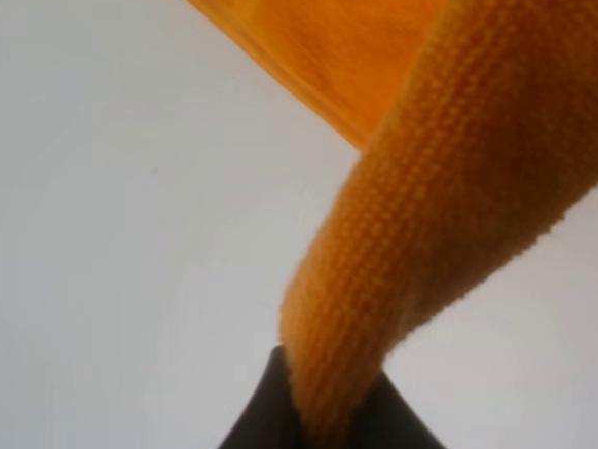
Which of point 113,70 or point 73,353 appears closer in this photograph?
point 113,70

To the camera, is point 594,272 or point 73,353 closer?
point 594,272

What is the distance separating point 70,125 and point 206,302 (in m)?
0.12

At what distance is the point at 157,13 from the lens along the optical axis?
0.28 meters

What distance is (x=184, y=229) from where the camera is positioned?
12.21 inches

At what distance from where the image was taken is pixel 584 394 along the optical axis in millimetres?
235

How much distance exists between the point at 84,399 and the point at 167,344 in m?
0.10

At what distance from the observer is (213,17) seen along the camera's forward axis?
0.26 metres

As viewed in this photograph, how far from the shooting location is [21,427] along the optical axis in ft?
1.49

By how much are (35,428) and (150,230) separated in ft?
0.71

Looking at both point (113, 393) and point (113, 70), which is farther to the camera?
point (113, 393)

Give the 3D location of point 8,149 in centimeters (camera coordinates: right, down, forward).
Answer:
(-16.6, -4.3, 35.8)

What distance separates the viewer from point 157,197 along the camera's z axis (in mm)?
312

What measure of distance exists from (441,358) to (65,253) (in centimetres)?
22.4

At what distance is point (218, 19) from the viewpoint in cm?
25.8

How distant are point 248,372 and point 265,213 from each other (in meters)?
0.09

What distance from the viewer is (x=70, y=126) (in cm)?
32.7

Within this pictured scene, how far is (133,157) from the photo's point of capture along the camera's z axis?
312 mm

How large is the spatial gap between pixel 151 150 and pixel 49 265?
0.399 feet

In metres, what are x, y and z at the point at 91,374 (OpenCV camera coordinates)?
(-0.128, 0.093, 0.389)

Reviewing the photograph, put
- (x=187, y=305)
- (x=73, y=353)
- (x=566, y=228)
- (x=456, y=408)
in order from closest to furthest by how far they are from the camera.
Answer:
1. (x=566, y=228)
2. (x=456, y=408)
3. (x=187, y=305)
4. (x=73, y=353)

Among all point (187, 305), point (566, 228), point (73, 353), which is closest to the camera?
point (566, 228)

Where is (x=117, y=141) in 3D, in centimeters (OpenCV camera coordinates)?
(-9.1, -4.2, 31.3)
